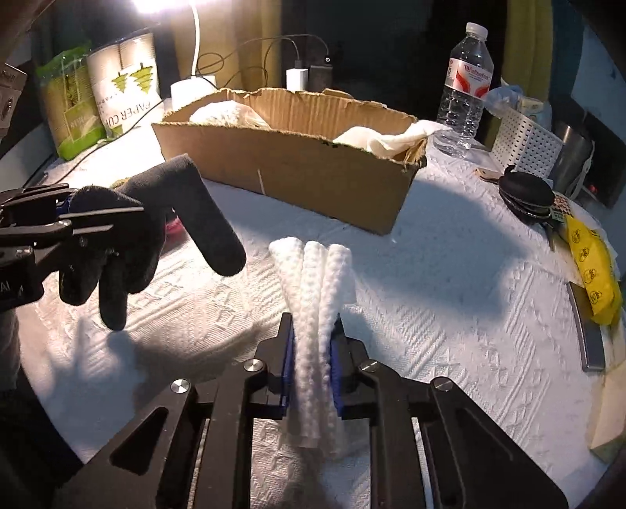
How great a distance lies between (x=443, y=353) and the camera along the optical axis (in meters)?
0.122

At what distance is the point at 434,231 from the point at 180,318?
0.206 meters

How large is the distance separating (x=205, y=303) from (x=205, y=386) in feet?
0.256

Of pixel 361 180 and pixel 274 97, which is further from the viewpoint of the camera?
pixel 274 97

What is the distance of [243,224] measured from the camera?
0.185 m

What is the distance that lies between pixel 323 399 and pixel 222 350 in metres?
0.066

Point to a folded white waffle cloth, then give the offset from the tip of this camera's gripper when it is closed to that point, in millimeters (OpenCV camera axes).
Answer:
(317,282), offset (2, -24, -16)

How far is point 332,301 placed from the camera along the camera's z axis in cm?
10.6

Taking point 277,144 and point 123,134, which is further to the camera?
point 123,134

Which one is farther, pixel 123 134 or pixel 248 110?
pixel 123 134

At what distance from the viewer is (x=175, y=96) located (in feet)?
1.095

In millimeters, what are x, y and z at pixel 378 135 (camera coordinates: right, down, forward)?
(63, -110, 195)

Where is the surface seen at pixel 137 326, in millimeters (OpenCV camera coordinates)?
(-114, 47, 125)

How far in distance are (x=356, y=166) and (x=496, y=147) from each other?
380mm

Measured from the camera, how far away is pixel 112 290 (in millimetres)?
100

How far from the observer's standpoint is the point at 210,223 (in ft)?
0.395

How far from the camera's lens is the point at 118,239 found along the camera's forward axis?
0.088 metres

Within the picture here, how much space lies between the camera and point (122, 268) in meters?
0.097

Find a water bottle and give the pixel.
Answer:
[466,90]
